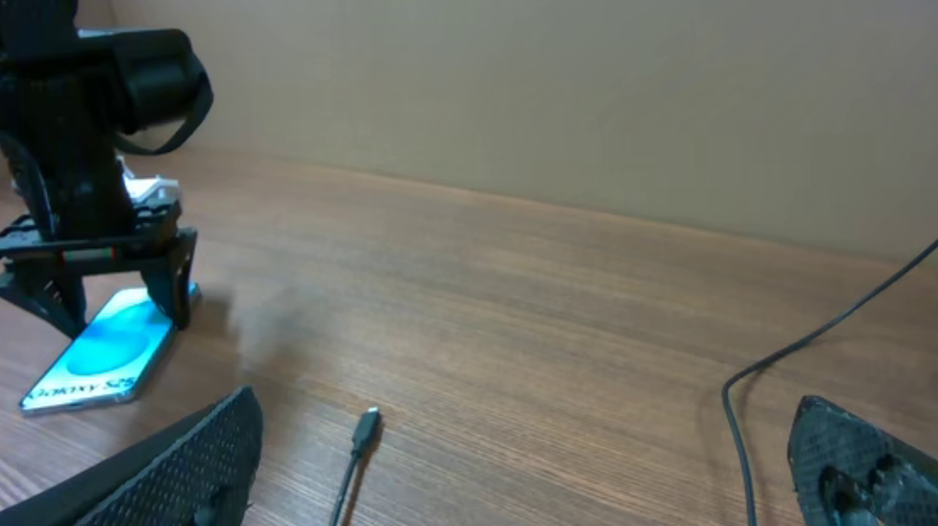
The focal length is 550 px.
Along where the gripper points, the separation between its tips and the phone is 8.8 inches.
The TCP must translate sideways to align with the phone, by 11.6 inches left.
